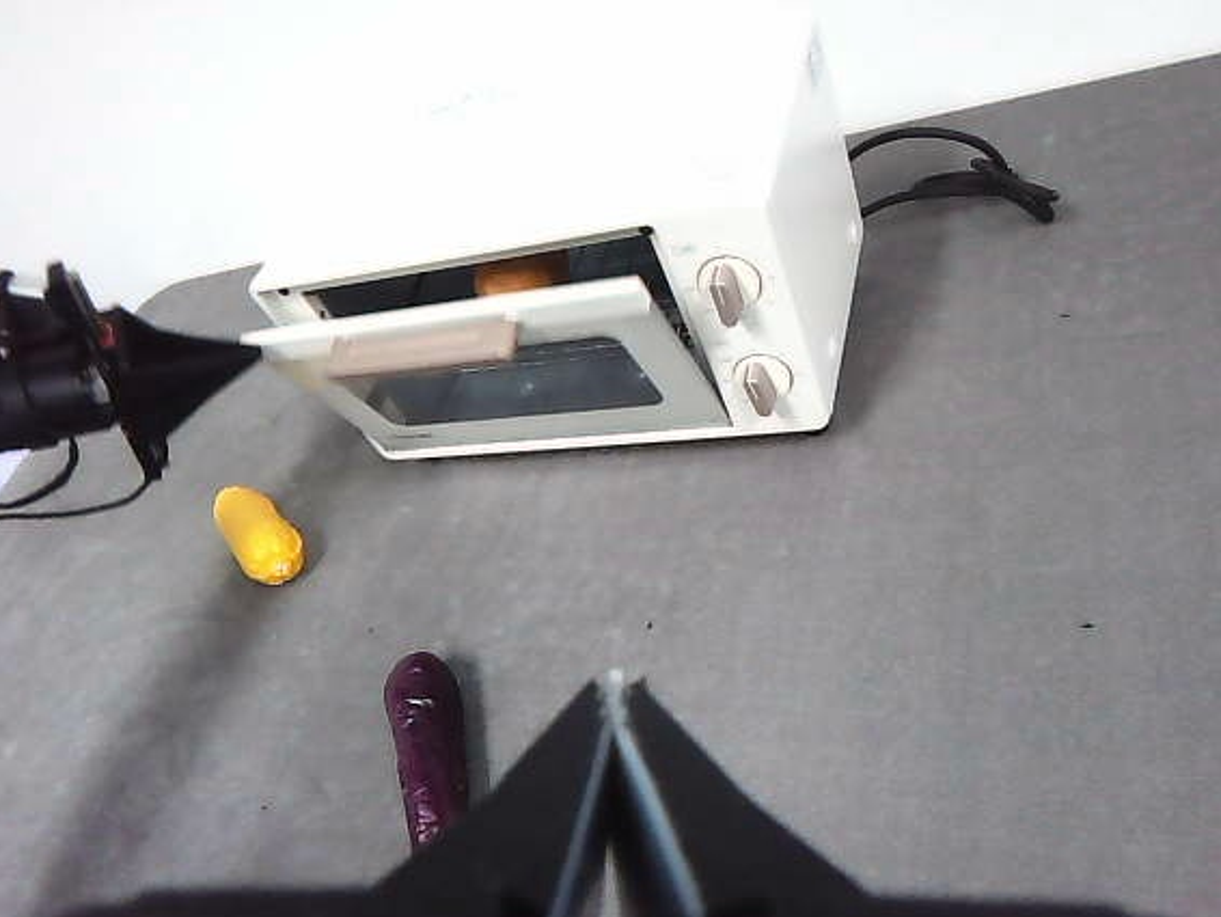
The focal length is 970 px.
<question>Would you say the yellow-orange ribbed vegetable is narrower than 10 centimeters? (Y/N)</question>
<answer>Y</answer>
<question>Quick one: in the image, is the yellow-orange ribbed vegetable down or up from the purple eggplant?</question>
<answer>Up</answer>
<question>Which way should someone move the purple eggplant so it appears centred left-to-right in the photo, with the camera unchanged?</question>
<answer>Right</answer>
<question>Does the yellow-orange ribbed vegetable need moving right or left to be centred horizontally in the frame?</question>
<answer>Right</answer>
